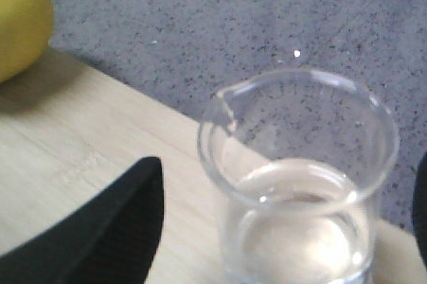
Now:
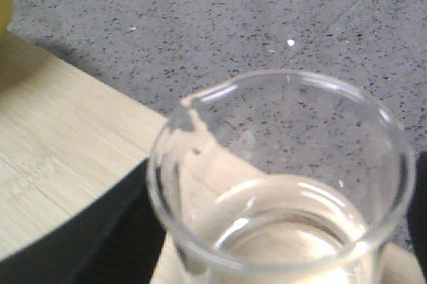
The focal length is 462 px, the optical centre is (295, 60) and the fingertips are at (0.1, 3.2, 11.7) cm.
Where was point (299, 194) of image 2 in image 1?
[308, 173]
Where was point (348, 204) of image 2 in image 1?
[347, 181]
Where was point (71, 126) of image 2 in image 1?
[108, 126]
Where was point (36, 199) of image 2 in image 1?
[84, 187]
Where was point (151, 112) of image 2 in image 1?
[176, 113]
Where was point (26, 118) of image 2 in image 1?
[68, 120]
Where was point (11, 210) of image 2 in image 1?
[64, 197]
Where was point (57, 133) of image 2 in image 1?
[97, 132]
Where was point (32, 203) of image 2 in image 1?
[81, 191]
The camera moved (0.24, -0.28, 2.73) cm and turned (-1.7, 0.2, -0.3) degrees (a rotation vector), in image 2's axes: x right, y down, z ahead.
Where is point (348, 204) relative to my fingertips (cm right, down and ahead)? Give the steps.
Same point in image 1: (347, 181)
Lens distortion: small
Corrected for the turn = (347, 181) rotated by (1.7, -0.2, 0.3) degrees = (344, 167)
Disparity in y = 167 − 204 = -37 px
Pixels from centre = 167 − 60 = 107 px
Depth = (focal length × move down − pixels from centre × move ahead) ÷ disparity = (462 × (-0.28) − 107 × 2.73) ÷ (-37) = (-129.36 − 292.11) ÷ (-37) = -421.47 ÷ (-37) = 11.4 cm
Right of the camera = (x − centre x) × depth ÷ focal length = (348 − 295) × 11.4 ÷ 462 = 1.3 cm
Down from the camera = (y − centre y) × depth ÷ focal length = (204 − 60) × 11.4 ÷ 462 = 3.6 cm
Offset = (right, down, depth) − fingertips = (1.3, 3.6, 11.4) − (0.1, 3.2, 11.7) = (1.2, 0.4, -0.3) cm
Between the fingers? yes
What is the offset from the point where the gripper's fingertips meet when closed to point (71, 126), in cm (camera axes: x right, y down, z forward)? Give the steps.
Same point in image 1: (108, 126)
Lens distortion: small
Corrected for the turn = (108, 126) rotated by (1.7, -0.2, 0.3) degrees = (107, 111)
Disparity in x = 107 − 71 = 36 px
Pixels from centre = 107 − 295 = -188 px
Depth = (focal length × move right − pixels from centre × move ahead) ÷ disparity = (462 × 0.24 − (-188) × 2.73) ÷ 36 = (110.88 − (-513.24)) ÷ 36 = 624.12 ÷ 36 = 17.3 cm
Right of the camera = (x − centre x) × depth ÷ focal length = (71 − 295) × 17.3 ÷ 462 = -8.4 cm
Down from the camera = (y − centre y) × depth ÷ focal length = (126 − 60) × 17.3 ÷ 462 = 2.5 cm
Offset = (right, down, depth) − fingertips = (-8.4, 2.5, 17.3) − (0.1, 3.2, 11.7) = (-8.5, -0.7, 5.6) cm
Between the fingers? no
